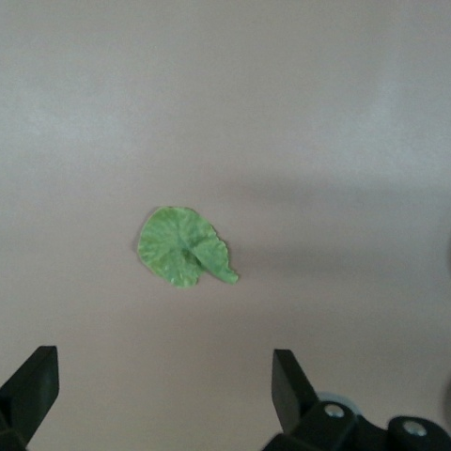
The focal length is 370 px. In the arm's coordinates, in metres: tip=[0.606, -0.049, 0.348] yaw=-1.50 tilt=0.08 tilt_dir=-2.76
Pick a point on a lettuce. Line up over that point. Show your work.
Lettuce: pixel (184, 247)
Going straight down, the gripper lands at: (175, 234)
Offset right in the image ~ 0.012 m
Offset up in the image ~ -0.019 m
Image right, in the arm's axes = (cos(yaw), sin(yaw)) = (cos(-1.50), sin(-1.50)) = (0.071, -0.997)
Image up, in the arm's axes = (-sin(yaw), cos(yaw)) = (0.997, 0.071)
Move = offset right * image right + offset up * image up = 0.012 * (0.071, -0.997) + (-0.019) * (0.997, 0.071) = (-0.018, -0.013) m
Goal = tip + move = (0.606, -0.049) + (-0.018, -0.013) = (0.588, -0.062) m
Length of the move = sqrt((-0.018)**2 + (-0.013)**2) = 0.022 m
Lined up before the move (within 0.02 m)? 0.022 >= 0.02, so no
